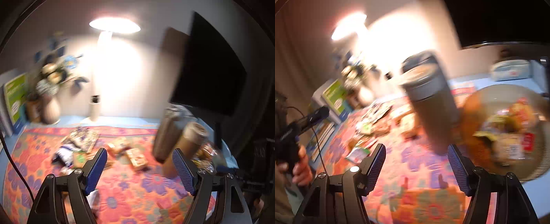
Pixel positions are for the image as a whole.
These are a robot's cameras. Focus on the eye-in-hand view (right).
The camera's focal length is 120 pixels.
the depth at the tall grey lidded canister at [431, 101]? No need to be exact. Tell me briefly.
Estimated at 7 inches.
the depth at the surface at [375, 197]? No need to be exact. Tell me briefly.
Estimated at 9 inches.
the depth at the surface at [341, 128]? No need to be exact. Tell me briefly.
Estimated at 25 inches.
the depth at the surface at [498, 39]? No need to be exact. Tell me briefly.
Estimated at 11 inches.
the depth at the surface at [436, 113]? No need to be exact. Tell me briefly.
Estimated at 7 inches.
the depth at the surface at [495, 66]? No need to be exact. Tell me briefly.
Estimated at 14 inches.
